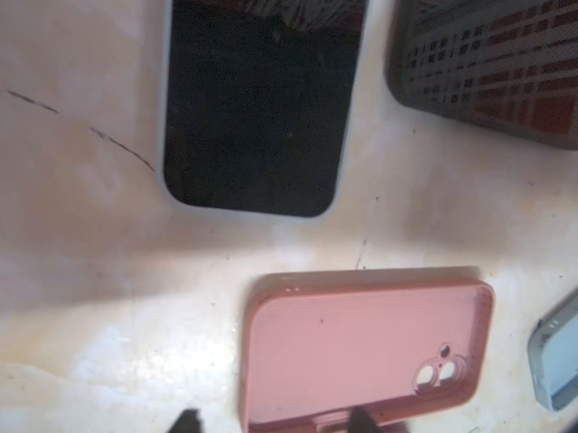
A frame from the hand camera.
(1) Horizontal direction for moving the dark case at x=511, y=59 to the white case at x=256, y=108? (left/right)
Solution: left
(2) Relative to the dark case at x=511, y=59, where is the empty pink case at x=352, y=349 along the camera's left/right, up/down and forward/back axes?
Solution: 7.1 cm to the left; 13.5 cm down; 2.0 cm forward
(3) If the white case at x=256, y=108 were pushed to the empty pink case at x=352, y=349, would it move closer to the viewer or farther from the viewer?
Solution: farther
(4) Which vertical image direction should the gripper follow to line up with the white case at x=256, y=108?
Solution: up
